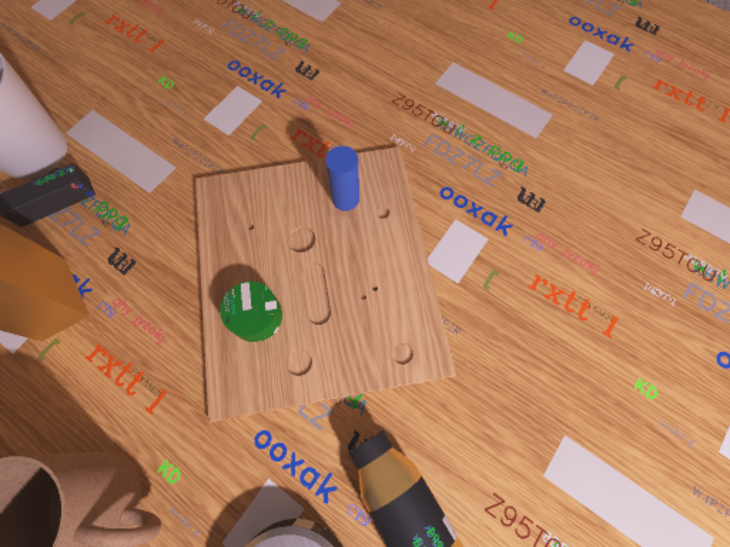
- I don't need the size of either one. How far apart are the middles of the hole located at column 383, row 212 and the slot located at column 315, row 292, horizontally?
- 9.6 centimetres
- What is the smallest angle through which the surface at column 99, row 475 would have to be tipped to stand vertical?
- 1°
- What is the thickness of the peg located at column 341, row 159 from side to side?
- 2.6 centimetres
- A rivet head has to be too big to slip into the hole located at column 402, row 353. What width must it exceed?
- 1.7 centimetres
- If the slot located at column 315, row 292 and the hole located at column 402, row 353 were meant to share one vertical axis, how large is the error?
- 8.9 centimetres
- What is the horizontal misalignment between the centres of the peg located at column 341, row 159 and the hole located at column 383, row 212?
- 3.7 centimetres
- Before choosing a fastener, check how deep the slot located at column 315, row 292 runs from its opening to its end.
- 0.4 centimetres
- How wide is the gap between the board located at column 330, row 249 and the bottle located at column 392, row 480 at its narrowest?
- 3.1 centimetres
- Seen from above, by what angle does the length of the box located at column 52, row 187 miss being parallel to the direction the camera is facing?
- 62°
